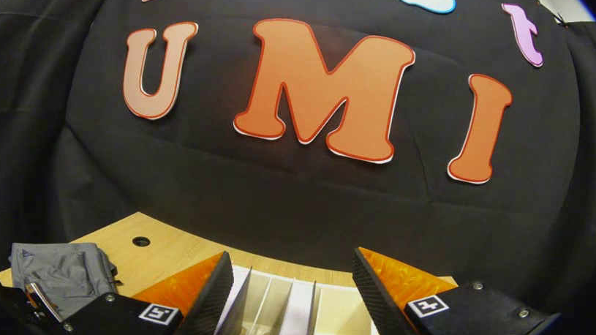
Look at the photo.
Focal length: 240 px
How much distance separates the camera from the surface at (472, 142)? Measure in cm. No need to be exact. Around 43 cm
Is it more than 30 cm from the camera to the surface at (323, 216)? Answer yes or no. Yes
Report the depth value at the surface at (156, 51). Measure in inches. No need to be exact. Around 19 in
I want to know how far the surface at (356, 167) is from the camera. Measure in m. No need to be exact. Around 0.50 m
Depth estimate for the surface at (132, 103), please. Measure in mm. Around 538 mm
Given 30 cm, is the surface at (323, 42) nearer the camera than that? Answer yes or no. No
